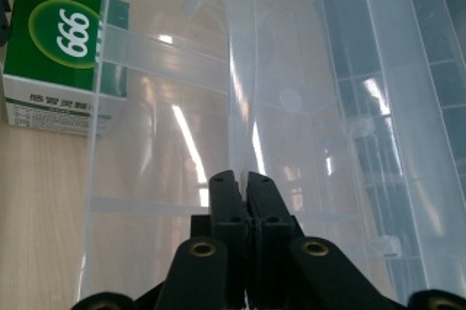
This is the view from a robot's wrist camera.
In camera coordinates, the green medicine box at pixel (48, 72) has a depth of 207 millimetres.
